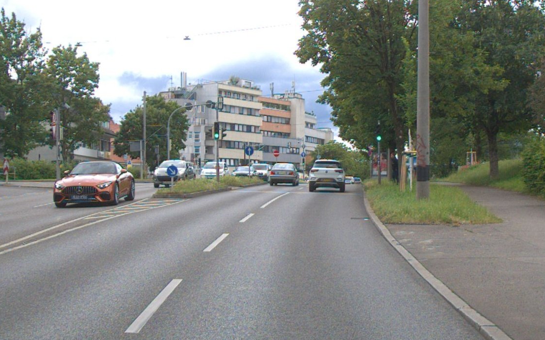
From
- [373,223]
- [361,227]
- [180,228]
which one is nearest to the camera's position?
[180,228]

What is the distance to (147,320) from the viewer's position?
7.37 m

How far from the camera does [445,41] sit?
3516cm

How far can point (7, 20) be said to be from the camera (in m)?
70.5

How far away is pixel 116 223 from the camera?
17548 millimetres

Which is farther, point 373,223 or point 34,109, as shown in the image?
point 34,109

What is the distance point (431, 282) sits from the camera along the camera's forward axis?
986 cm

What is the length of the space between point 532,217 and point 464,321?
14.0 meters

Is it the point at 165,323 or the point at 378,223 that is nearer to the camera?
the point at 165,323

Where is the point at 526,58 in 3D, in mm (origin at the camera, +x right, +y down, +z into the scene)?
(11835, -4967, 36575)

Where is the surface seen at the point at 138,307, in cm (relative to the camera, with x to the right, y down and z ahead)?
(-136, 133, 805)

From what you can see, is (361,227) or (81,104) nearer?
(361,227)

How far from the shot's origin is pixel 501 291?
8.97m

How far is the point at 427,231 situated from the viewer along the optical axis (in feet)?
53.8

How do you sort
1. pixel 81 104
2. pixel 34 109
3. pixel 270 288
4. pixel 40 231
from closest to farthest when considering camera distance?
pixel 270 288, pixel 40 231, pixel 34 109, pixel 81 104

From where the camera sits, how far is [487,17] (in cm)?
3934

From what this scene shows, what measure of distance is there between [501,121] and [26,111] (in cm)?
4660

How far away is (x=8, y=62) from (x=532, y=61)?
4726 centimetres

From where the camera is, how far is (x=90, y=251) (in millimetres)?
12690

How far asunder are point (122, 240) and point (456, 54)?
944 inches

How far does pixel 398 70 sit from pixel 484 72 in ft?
14.7

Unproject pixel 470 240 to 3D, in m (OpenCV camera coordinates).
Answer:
(3.68, 1.24, 14.64)

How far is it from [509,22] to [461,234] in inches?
1087
